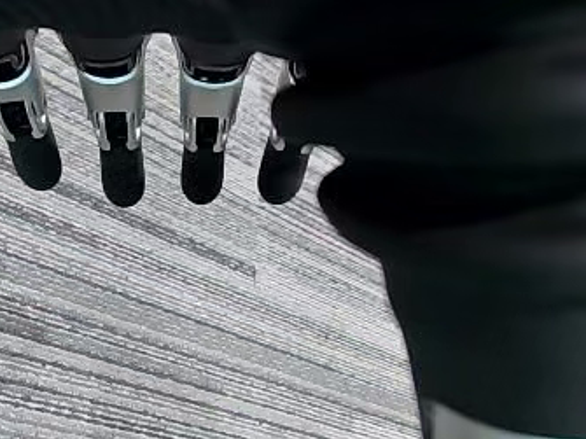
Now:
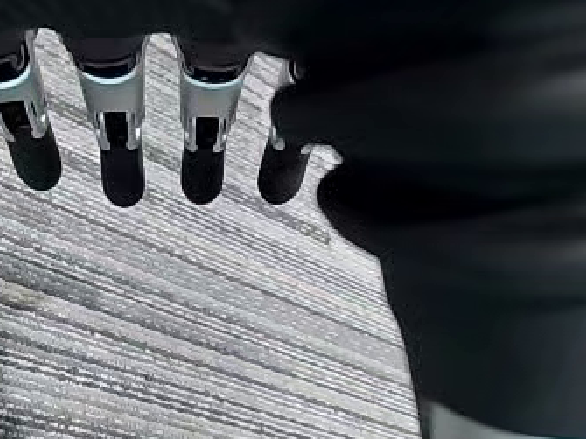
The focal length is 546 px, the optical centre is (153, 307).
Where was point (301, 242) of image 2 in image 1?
[230, 276]
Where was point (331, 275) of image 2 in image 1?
[256, 304]
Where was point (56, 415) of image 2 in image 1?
[12, 437]
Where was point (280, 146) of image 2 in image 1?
on the gripper
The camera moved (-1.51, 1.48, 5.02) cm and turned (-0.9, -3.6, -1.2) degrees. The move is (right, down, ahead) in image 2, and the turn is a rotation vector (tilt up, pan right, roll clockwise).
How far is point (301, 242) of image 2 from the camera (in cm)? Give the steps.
In image 1: (230, 276)
Lens distortion: small
Corrected for the turn = (230, 276) rotated by (0.9, 3.6, 1.2) degrees = (266, 269)
Disparity in x = 266 - 301 = -35 px
Pixels from centre = 266 - 153 = 113 px
Depth = (focal length × move right - pixels from centre × move ahead) / disparity = (546 × (-1.51) - 113 × 5.02) / (-35) = (-824.46 - 567.26) / (-35) = -1391.72 / (-35) = 39.8 cm
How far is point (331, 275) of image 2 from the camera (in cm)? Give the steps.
In image 1: (256, 304)
Lens distortion: small
Corrected for the turn = (256, 304) rotated by (0.9, 3.6, 1.2) degrees = (292, 298)
Disparity in x = 292 - 331 = -39 px
Pixels from centre = 292 - 153 = 139 px
Depth = (focal length × move right - pixels from centre × move ahead) / disparity = (546 × (-1.51) - 139 × 5.02) / (-39) = (-824.46 - 697.78) / (-39) = -1522.24 / (-39) = 39.0 cm
